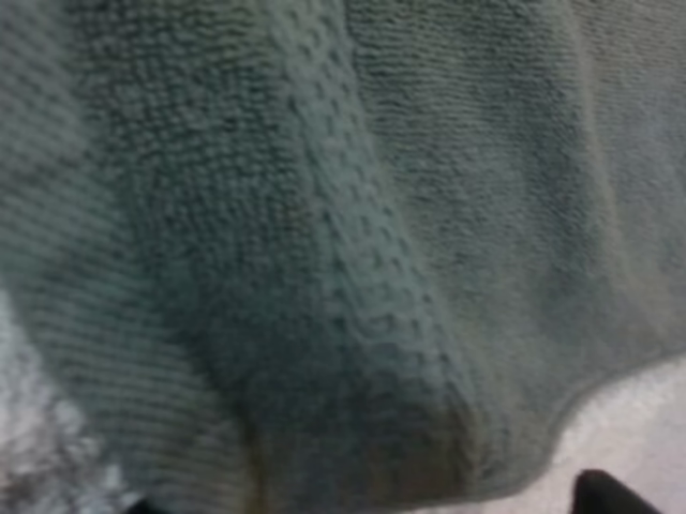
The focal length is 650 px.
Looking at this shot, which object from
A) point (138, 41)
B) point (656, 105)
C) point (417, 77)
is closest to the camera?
point (138, 41)

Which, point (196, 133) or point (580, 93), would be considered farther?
point (580, 93)

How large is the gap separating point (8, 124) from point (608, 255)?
120mm

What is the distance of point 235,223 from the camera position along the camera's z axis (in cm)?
8.9

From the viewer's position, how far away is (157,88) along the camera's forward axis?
85 mm

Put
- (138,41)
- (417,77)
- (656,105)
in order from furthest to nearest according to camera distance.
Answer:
(656,105) → (417,77) → (138,41)

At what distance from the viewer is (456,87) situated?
0.395ft

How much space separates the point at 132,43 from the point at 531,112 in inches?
3.01

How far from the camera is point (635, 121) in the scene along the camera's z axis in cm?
15.5

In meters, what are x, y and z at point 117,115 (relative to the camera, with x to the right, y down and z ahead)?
(-0.031, -0.020, 0.085)

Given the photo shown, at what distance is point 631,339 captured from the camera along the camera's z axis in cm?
16.0

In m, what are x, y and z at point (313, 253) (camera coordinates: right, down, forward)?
(-0.006, -0.002, 0.091)

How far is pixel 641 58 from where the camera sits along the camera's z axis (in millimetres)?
154

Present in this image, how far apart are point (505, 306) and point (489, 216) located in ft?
0.06

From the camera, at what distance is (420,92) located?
0.382 ft

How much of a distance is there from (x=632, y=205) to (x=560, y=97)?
0.04m

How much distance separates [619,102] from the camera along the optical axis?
150 millimetres

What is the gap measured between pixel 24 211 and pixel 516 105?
0.09 m

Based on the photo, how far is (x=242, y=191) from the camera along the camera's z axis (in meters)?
0.09

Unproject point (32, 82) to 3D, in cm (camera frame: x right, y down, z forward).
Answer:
(-4.1, -2.3, 8.2)

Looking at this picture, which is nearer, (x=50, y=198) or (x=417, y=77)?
(x=50, y=198)
